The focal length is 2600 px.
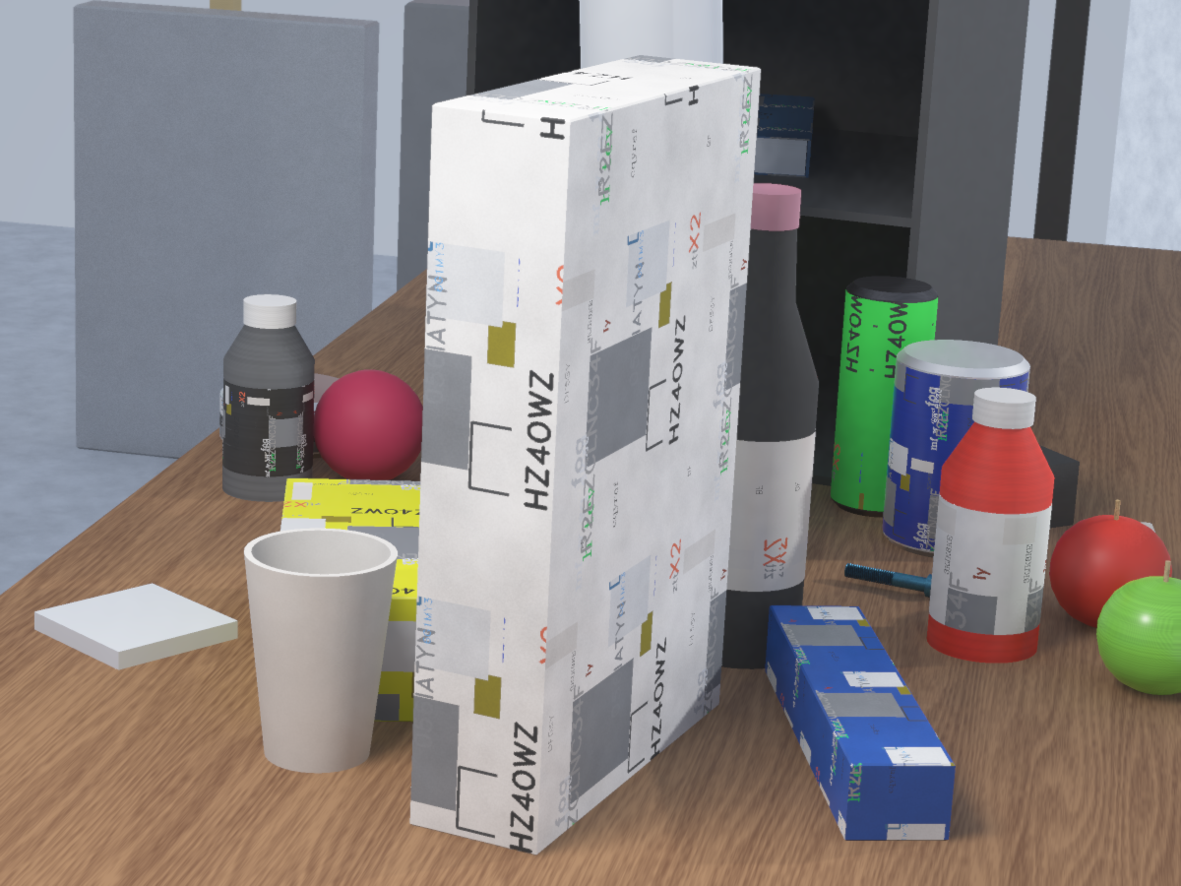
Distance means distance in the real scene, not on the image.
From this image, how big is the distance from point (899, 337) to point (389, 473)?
0.305 meters

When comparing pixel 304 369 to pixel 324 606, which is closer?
pixel 324 606

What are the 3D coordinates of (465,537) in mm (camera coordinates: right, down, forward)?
(-50, 37, 1030)

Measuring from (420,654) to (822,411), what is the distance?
2.349ft

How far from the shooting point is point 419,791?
1.067 m

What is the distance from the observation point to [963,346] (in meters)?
1.468

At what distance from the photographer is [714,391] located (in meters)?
1.149

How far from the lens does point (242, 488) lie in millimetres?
1491

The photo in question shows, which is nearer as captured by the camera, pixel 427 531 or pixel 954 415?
pixel 427 531

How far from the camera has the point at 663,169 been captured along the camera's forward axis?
105.7 centimetres

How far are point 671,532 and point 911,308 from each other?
0.399m

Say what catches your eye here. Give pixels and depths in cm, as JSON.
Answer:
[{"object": "box", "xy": [576, 435], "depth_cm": 102.0}, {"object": "bottle", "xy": [992, 536], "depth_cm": 127.4}]

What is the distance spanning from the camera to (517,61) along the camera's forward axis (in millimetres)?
1652

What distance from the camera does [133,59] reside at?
426.4cm

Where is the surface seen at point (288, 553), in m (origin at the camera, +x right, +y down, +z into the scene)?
(-0.132, 0.049, 1.142)

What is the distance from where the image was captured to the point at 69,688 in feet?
3.939

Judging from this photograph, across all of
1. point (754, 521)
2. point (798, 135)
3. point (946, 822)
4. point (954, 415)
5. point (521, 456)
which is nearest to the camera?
point (521, 456)

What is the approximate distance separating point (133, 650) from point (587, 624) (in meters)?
0.275
